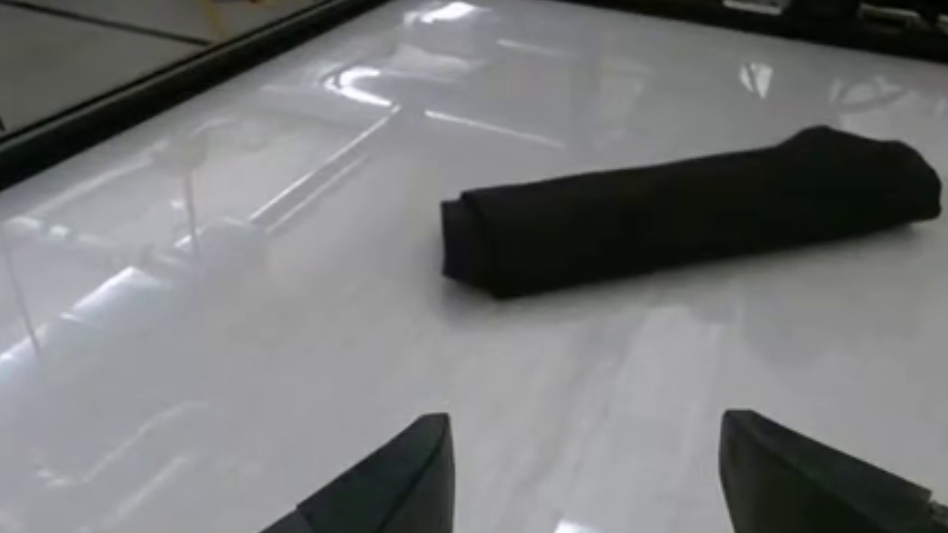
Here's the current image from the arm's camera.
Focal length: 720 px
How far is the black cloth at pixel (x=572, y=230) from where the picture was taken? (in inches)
~13.1 inches
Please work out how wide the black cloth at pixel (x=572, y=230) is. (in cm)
~4.9 centimetres
